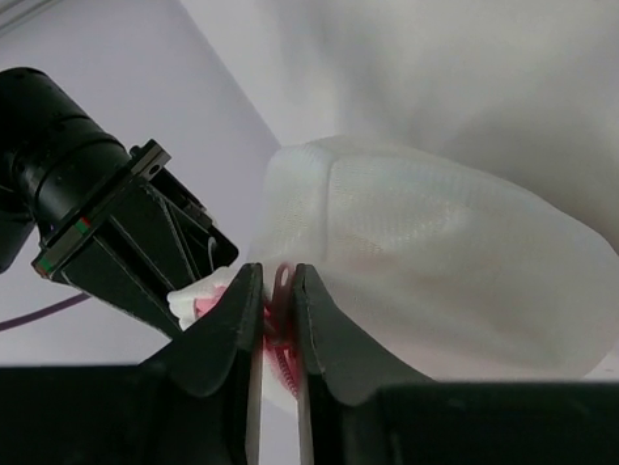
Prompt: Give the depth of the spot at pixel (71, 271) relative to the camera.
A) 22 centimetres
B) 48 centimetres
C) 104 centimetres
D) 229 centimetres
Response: A

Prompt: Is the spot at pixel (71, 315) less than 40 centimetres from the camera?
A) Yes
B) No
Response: B

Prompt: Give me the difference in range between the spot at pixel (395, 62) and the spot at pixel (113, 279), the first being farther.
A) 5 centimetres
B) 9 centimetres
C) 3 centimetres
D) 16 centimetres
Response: A

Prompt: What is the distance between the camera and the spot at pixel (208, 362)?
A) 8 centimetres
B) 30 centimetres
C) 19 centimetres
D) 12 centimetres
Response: A

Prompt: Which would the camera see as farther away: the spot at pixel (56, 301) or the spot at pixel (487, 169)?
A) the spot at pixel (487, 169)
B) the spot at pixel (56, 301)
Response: B

